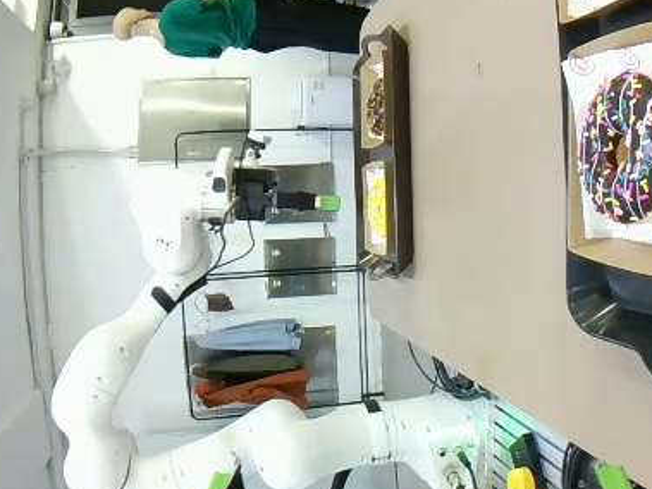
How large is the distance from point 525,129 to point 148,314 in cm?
71.7

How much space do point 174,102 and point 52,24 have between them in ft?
3.913

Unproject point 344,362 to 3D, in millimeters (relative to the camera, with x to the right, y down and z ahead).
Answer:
(133, 871, 4576)

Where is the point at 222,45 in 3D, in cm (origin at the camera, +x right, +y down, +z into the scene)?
(-53.7, -100.7, 304.6)

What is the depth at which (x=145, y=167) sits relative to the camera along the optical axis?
4.429 metres

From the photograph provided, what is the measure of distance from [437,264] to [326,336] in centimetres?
382.5

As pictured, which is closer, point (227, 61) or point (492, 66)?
point (492, 66)

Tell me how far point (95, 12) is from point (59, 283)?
6.778 feet

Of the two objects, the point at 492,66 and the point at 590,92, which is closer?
the point at 590,92

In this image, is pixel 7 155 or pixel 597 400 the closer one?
pixel 597 400

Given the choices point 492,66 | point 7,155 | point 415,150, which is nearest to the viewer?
point 492,66

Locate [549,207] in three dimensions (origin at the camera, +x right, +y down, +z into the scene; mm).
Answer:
(188, -34, 506)

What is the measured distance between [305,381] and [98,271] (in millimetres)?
1719

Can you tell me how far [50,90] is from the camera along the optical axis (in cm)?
435.0

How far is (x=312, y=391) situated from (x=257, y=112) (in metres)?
2.101

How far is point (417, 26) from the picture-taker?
0.845 m

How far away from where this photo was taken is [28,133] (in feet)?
13.305

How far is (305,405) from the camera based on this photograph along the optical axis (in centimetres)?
452.3

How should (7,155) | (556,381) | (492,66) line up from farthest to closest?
(7,155) > (492,66) > (556,381)

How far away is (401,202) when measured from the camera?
0.908 m

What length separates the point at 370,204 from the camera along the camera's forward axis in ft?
3.407

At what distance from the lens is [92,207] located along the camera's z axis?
4.363m

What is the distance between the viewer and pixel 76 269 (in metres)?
4.320
